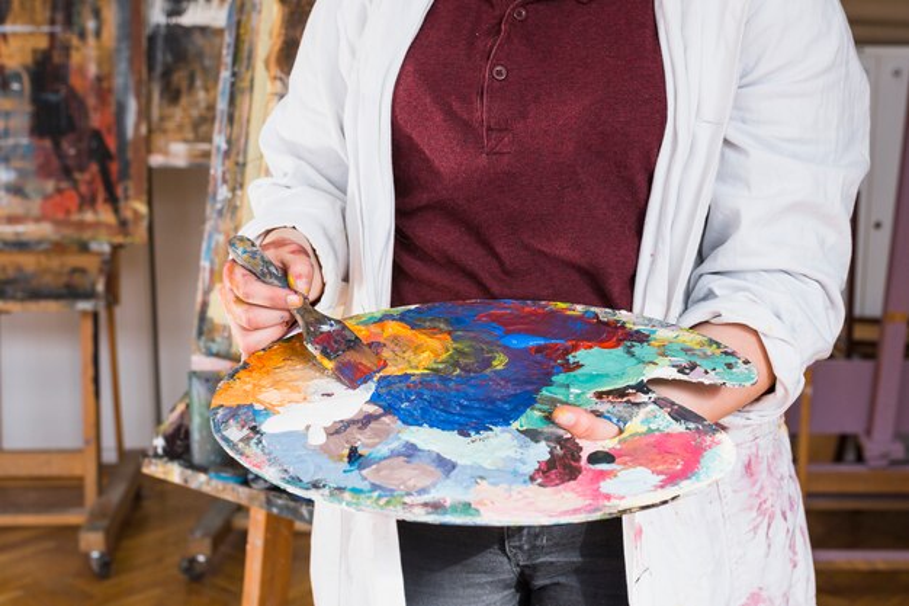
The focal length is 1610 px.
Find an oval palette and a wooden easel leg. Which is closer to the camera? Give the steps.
Oval palette: pixel (485, 414), depth ~ 120.6 cm
Wooden easel leg: pixel (89, 407), depth ~ 326.1 cm
Depths: 120.6 < 326.1
Answer: oval palette
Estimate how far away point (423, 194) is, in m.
1.48
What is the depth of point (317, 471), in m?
1.12
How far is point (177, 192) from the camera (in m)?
3.77
